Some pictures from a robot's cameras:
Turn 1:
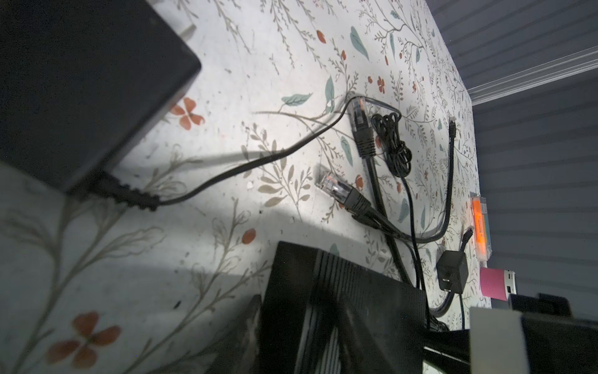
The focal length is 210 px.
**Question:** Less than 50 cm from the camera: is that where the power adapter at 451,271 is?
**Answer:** yes

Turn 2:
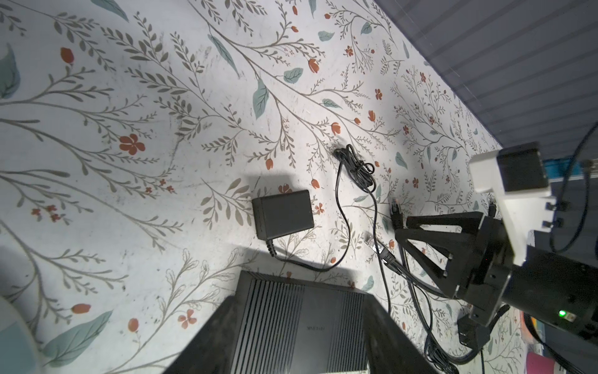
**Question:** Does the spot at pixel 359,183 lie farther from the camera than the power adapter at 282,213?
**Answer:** yes

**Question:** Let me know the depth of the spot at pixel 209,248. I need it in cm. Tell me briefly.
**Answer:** Roughly 17.2 cm.

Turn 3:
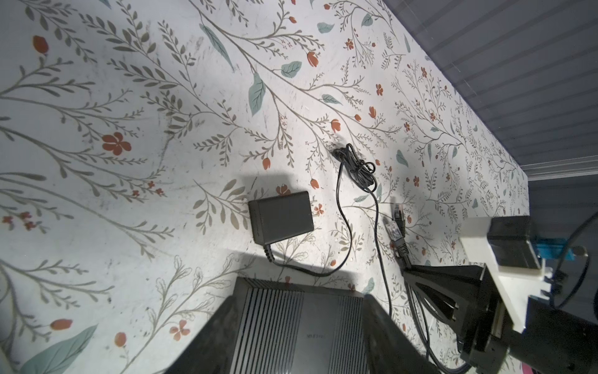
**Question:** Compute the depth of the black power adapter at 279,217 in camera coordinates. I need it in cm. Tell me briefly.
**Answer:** The depth is 17.2 cm.

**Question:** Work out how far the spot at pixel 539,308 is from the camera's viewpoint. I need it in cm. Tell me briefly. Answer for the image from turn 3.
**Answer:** Close to 19.6 cm.

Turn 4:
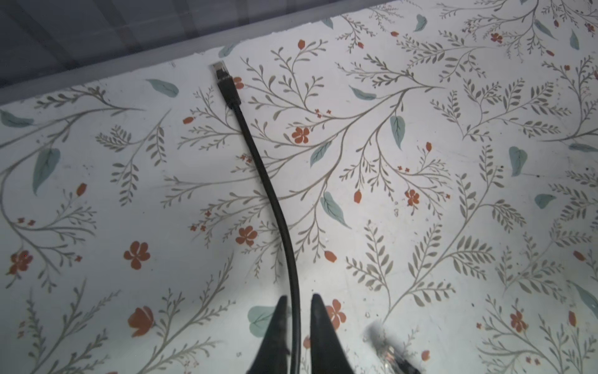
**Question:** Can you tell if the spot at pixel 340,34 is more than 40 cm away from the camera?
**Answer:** no

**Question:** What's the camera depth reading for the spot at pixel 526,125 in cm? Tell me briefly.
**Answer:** 21.1 cm.

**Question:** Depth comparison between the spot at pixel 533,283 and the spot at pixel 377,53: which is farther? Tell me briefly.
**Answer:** the spot at pixel 377,53

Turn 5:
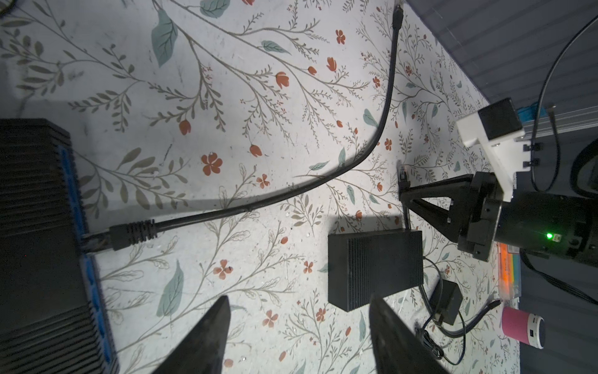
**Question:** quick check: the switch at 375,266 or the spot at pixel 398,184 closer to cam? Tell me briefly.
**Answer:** The switch at 375,266 is in front.

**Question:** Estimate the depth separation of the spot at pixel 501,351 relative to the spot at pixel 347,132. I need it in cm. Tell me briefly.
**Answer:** The spot at pixel 501,351 is 22.8 cm farther back.

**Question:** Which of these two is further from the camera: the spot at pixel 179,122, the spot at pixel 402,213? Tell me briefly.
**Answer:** The spot at pixel 402,213 is further away.

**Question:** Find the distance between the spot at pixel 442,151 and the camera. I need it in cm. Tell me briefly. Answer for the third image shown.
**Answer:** About 38.5 cm from the camera.

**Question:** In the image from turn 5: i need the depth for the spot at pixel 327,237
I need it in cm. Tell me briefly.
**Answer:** 22.8 cm or so.

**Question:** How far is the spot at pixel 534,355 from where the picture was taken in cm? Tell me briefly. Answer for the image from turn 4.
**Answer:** Approximately 15.4 cm.

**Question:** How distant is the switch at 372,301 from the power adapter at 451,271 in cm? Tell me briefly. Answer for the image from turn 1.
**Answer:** Around 22.4 cm.

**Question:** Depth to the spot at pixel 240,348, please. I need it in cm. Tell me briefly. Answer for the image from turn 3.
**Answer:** Depth: 14.4 cm.

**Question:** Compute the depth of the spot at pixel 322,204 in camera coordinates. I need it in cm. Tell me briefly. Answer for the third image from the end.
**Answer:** Around 22.7 cm.

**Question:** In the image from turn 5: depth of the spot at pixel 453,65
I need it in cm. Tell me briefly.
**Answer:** It's about 42.7 cm away.

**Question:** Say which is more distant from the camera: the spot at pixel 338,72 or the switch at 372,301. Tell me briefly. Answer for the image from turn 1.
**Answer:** The spot at pixel 338,72 lies farther out.

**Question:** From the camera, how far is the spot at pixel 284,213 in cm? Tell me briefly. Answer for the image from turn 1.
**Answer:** It's about 11.5 cm away.

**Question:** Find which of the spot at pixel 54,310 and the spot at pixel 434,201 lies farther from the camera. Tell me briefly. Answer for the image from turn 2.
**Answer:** The spot at pixel 434,201 sits farther back.

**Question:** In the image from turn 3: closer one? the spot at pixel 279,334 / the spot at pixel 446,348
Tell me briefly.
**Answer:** I'd say the spot at pixel 279,334.

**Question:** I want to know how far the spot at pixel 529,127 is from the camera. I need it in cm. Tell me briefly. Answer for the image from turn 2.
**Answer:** About 53.6 cm.

